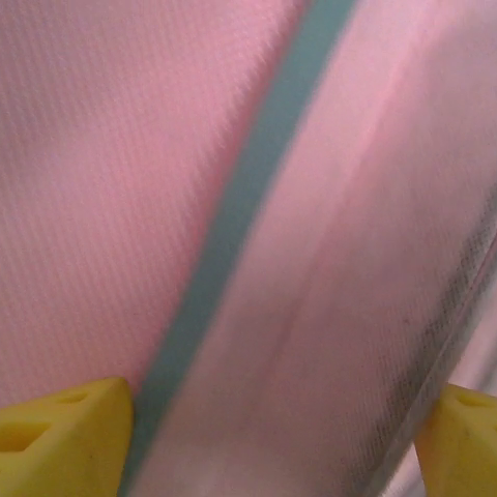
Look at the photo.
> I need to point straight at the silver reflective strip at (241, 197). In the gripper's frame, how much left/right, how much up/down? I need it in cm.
0.7 cm to the left, then 4.2 cm up.
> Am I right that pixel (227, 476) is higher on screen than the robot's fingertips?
No.
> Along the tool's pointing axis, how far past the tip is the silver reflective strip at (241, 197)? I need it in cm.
2.0 cm.
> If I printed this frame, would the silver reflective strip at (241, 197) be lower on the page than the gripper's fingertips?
No.
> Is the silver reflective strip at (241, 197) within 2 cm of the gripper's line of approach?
No.
